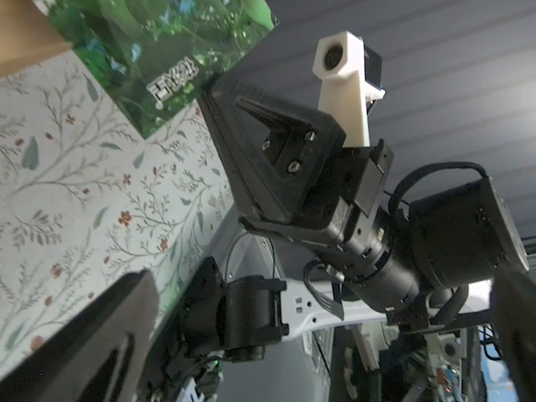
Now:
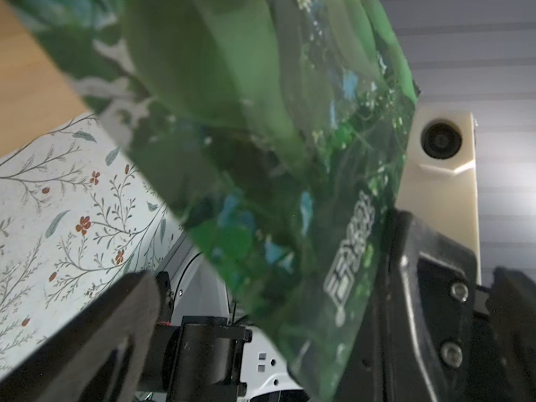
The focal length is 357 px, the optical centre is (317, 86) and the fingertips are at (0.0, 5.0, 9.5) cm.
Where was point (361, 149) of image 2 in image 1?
[191, 38]
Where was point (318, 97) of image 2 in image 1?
[155, 6]
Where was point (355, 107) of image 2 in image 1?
[188, 16]
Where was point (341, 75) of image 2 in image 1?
out of view
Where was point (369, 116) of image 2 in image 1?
[202, 23]
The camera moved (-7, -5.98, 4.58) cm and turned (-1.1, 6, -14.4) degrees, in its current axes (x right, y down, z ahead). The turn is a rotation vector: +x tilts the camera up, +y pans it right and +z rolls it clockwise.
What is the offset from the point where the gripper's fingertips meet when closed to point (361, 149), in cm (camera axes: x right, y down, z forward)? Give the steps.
Match in image 1: (191, 38)
Lens distortion: small
Corrected for the turn = (191, 38) rotated by (1.1, -6, 14.4) degrees = (165, -7)
Disparity in x = 165 - 361 = -196 px
Pixels from centre = 165 - 317 = -152 px
Depth = (focal length * move right - pixels from centre * move ahead) / disparity = (357 * (-7) - (-152) * 4.58) / (-196) = (-2499 - (-696.16)) / (-196) = -1802.84 / (-196) = 9.2 cm
Right of the camera = (x - centre x) * depth / focal length = (361 - 317) * 9.2 / 357 = 1.1 cm
Down from the camera = (y - centre y) * depth / focal length = (149 - 86) * 9.2 / 357 = 1.6 cm
Offset = (right, down, depth) - fingertips = (1.1, 1.6, 9.2) - (0.0, 5.0, 9.5) = (1.1, -3.4, -0.3) cm
Would the fingertips close on that exact spot? no
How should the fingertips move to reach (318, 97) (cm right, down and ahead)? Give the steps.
Match in image 1: (155, 6)
Lens distortion: small
Corrected for the turn = (155, 6) rotated by (1.1, -6, 14.4) degrees = (135, -50)
Disparity in x = 135 - 318 = -183 px
Pixels from centre = 135 - 317 = -182 px
Depth = (focal length * move right - pixels from centre * move ahead) / disparity = (357 * (-7) - (-182) * 4.58) / (-183) = (-2499 - (-833.56)) / (-183) = -1665.44 / (-183) = 9.1 cm
Right of the camera = (x - centre x) * depth / focal length = (318 - 317) * 9.1 / 357 = 0.0 cm
Down from the camera = (y - centre y) * depth / focal length = (97 - 86) * 9.1 / 357 = 0.3 cm
Offset = (right, down, depth) - fingertips = (0.0, 0.3, 9.1) - (0.0, 5.0, 9.5) = (0.0, -4.7, -0.4) cm
Would the fingertips close on that exact spot? no
